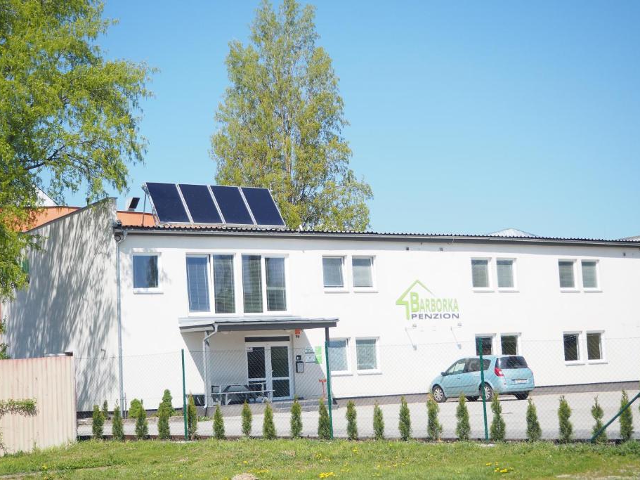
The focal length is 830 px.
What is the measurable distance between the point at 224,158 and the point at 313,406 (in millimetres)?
20592

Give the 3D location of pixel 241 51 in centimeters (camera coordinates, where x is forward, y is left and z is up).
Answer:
(4447, 423, 1012)

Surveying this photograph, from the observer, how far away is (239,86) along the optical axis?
146 ft

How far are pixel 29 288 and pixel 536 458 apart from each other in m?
23.5

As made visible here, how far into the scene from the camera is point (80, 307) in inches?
1075

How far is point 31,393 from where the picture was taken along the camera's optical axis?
56.6ft

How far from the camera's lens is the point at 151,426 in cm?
2163

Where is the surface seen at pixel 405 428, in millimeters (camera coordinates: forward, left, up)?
(15685, -1618, -3556)

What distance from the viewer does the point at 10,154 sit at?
22845mm

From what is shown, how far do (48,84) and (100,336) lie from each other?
7866 millimetres

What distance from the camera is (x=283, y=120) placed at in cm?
4372

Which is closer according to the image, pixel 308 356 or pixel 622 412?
pixel 622 412

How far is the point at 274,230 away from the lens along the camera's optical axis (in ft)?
90.9

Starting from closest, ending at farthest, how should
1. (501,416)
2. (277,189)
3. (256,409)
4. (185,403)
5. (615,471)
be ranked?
(615,471)
(501,416)
(185,403)
(256,409)
(277,189)

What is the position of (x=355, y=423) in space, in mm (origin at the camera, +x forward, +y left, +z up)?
(16107, -695, -3560)

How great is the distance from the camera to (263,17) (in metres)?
45.0

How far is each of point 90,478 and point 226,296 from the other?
14297mm

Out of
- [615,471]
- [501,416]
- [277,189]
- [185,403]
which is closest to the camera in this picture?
[615,471]

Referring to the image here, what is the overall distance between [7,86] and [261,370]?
11771mm

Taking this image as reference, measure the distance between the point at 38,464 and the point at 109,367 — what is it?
10.4m

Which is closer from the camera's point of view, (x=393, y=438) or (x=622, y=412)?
(x=622, y=412)

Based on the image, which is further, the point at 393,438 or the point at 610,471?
the point at 393,438

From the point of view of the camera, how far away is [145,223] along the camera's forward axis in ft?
134
